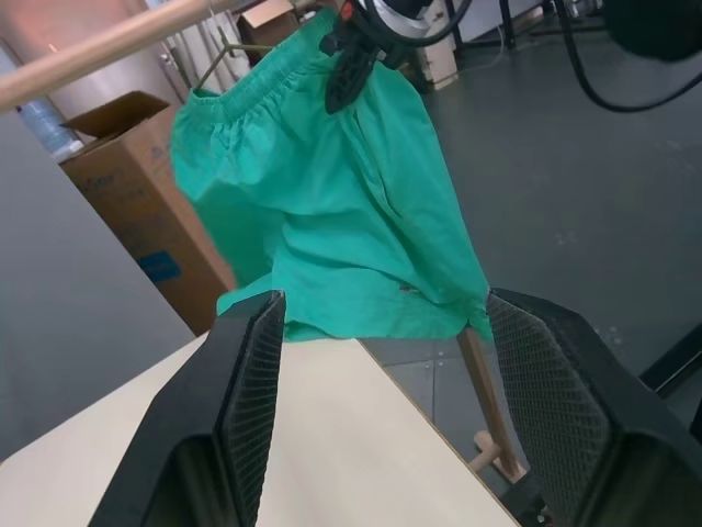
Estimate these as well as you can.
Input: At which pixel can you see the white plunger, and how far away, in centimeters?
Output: The camera can't see the white plunger from here.
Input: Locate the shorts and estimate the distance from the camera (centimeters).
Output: <330, 210>, 42.4 centimetres
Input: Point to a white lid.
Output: The camera can't see the white lid from here.
